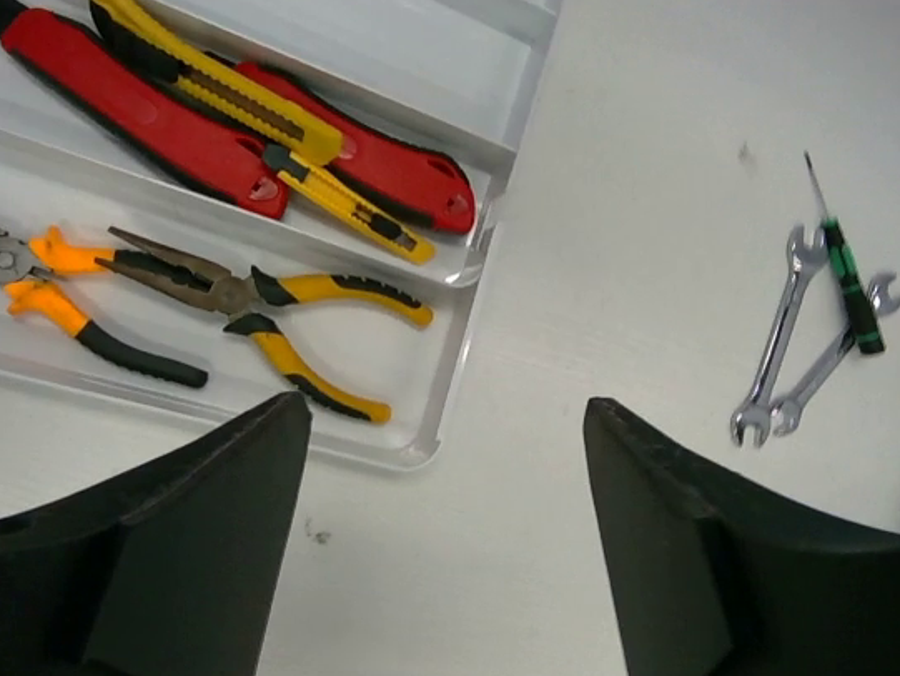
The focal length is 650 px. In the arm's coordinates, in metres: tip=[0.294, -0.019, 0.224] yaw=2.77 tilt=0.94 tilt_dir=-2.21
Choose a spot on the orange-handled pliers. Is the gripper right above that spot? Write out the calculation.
Orange-handled pliers: at (45, 282)
Spot straight below the gripper: (330, 372)
Gap right in the image ≈ -0.130 m
Gap up in the image ≈ 0.043 m
Image right, in the arm's axes = (cos(yaw), sin(yaw)) = (cos(2.77), sin(2.77)) = (-0.932, 0.363)
Image up, in the arm's axes = (-sin(yaw), cos(yaw)) = (-0.363, -0.932)
Move = gap right * image right + gap up * image up = -0.130 * (-0.932, 0.363) + 0.043 * (-0.363, -0.932) = (0.106, -0.087) m
Target = tip + move = (0.294, -0.019) + (0.106, -0.087) = (0.400, -0.106) m
Distance to move = sqrt(0.106^2 + (-0.087)^2) = 0.137 m
Lined up (within 0.02 m)? 0.137 >= 0.02, so no
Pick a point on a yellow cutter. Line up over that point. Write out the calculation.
Yellow cutter: at (230, 100)
Spot straight below the gripper: (330, 372)
Gap right in the image ≈ -0.050 m
Gap up in the image ≈ 0.129 m
Image right, in the arm's axes = (cos(yaw), sin(yaw)) = (cos(2.77), sin(2.77)) = (-0.932, 0.363)
Image up, in the arm's axes = (-sin(yaw), cos(yaw)) = (-0.363, -0.932)
Move = gap right * image right + gap up * image up = -0.050 * (-0.932, 0.363) + 0.129 * (-0.363, -0.932) = (0.000, -0.138) m
Target = tip + move = (0.294, -0.019) + (0.000, -0.138) = (0.294, -0.157) m
Distance to move = sqrt(0.000^2 + (-0.138)^2) = 0.138 m
Lined up already (within 0.02 m)? 0.138 >= 0.02, so no
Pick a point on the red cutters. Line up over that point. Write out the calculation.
Red cutters: at (130, 92)
Spot straight below the gripper: (330, 372)
Gap right in the image ≈ -0.094 m
Gap up in the image ≈ 0.130 m
Image right, in the arm's axes = (cos(yaw), sin(yaw)) = (cos(2.77), sin(2.77)) = (-0.932, 0.363)
Image up, in the arm's axes = (-sin(yaw), cos(yaw)) = (-0.363, -0.932)
Move = gap right * image right + gap up * image up = -0.094 * (-0.932, 0.363) + 0.130 * (-0.363, -0.932) = (0.040, -0.155) m
Target = tip + move = (0.294, -0.019) + (0.040, -0.155) = (0.334, -0.174) m
Distance to move = sqrt(0.040^2 + (-0.155)^2) = 0.160 m
Lined up already (within 0.02 m)? 0.160 >= 0.02, so no
